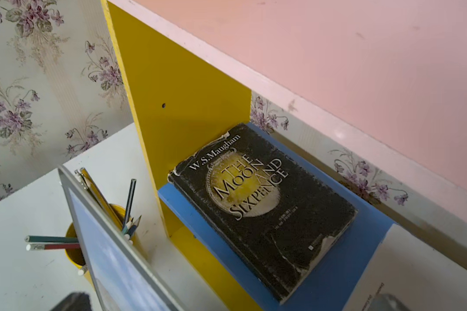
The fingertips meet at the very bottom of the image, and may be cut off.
The lateral move that lines the hand up with the black book is 7.2 cm to the right.
Along the gripper's pointing direction, the black book lies ahead of the fingertips by 23.5 cm.
